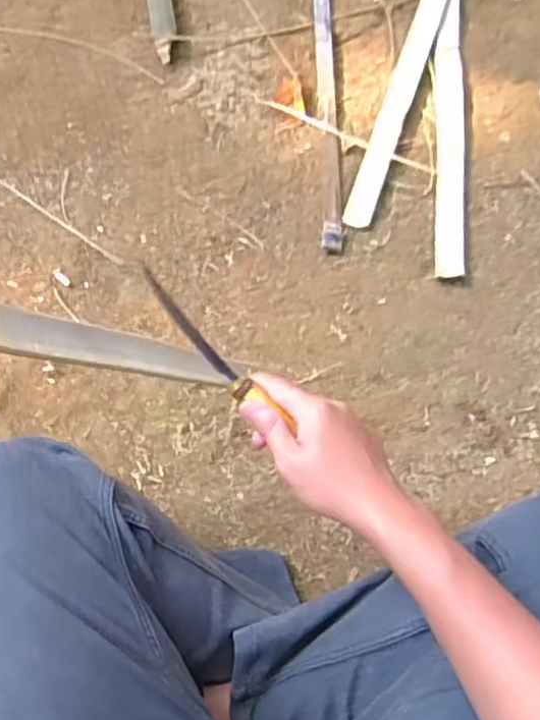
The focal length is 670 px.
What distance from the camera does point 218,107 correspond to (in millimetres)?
1098

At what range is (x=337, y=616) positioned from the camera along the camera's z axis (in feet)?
2.024

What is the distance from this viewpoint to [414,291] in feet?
3.126

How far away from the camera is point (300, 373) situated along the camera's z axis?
0.886 m

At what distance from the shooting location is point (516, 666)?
42.1 cm

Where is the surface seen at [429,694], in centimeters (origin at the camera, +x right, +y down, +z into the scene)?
(11.8, 25.4, 48.8)

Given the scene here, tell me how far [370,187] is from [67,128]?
45.8 centimetres

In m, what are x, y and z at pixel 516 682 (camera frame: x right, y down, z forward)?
(0.153, 0.208, 0.419)

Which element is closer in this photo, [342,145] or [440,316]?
[440,316]

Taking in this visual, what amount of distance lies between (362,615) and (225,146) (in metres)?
0.725

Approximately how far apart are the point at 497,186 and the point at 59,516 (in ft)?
2.600

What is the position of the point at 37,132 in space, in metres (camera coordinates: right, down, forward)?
(-0.361, -0.329, 1.059)

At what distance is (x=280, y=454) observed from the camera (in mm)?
510

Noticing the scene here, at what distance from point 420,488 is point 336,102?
23.51 inches

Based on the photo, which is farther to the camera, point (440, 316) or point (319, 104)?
point (319, 104)

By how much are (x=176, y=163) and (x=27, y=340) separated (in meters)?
0.609

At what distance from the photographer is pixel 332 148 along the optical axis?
1.046 m

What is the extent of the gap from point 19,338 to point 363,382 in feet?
1.645

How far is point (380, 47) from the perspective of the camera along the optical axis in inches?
46.37

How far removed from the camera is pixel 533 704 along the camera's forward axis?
411mm

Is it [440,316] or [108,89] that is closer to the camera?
[440,316]
